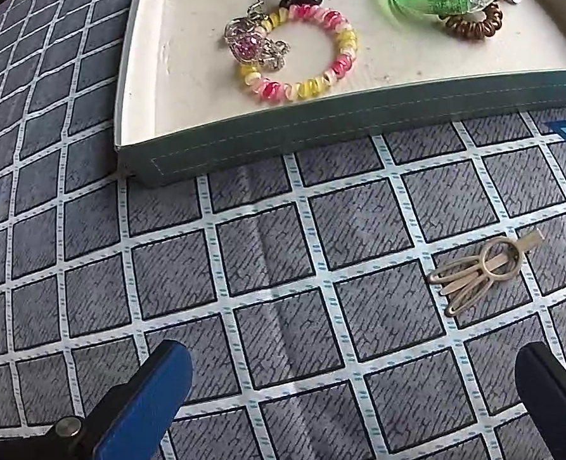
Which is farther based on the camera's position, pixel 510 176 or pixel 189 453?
pixel 510 176

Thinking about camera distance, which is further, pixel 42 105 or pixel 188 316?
pixel 42 105

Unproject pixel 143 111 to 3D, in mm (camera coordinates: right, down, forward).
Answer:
(-75, -61, 191)

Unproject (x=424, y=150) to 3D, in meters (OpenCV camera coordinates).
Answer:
(0.066, -0.038, 0.175)

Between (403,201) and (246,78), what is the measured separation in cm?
10.2

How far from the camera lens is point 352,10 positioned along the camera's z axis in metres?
0.213

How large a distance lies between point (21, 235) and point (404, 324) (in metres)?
0.210

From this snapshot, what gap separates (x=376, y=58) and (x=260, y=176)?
9.3cm

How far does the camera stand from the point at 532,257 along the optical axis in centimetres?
15.0

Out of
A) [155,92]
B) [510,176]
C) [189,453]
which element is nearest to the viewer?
[189,453]

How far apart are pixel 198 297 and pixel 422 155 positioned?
0.121 metres

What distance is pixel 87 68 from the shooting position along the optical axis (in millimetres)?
234

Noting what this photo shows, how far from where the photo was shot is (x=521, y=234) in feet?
0.506

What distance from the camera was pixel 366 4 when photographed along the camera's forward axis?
8.44 inches

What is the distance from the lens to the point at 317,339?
0.151 m

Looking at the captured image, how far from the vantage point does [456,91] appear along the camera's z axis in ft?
0.506

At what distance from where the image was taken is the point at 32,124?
22.4 centimetres

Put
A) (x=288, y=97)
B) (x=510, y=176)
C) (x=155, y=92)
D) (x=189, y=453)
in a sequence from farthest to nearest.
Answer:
(x=155, y=92) → (x=288, y=97) → (x=510, y=176) → (x=189, y=453)

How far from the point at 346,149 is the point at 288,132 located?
0.032 metres

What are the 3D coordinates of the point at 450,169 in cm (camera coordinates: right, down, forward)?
(7.8, -2.9, 16.9)

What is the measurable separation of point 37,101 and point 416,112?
9.92 inches

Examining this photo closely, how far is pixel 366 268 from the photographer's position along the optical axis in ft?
0.522
